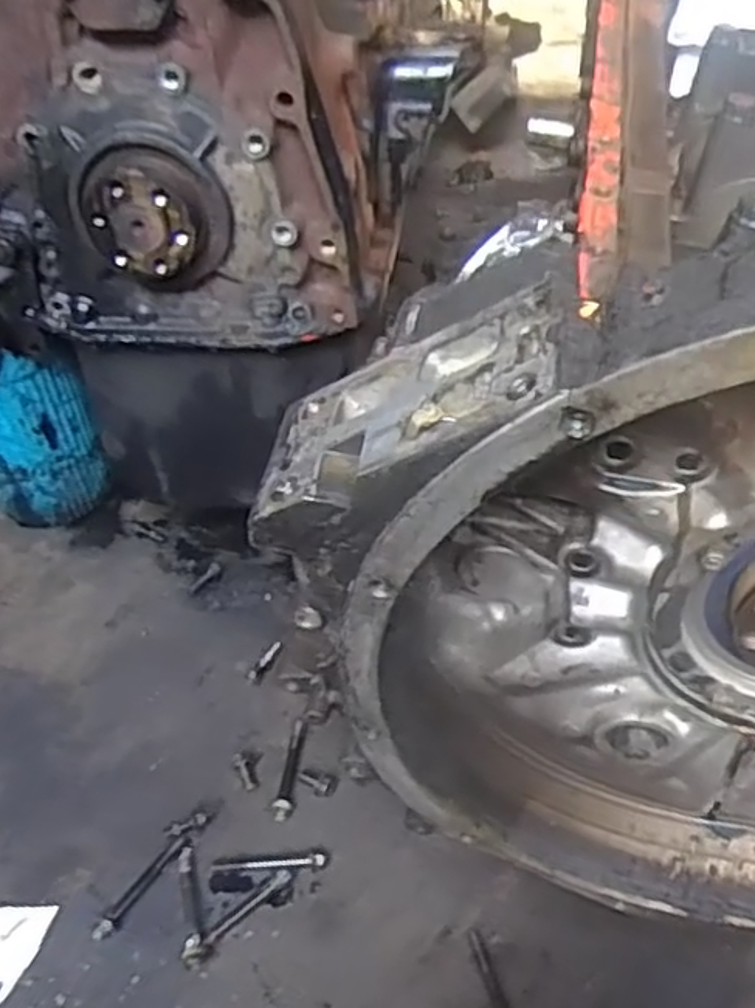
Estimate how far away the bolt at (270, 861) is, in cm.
81.6
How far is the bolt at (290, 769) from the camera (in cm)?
87.5
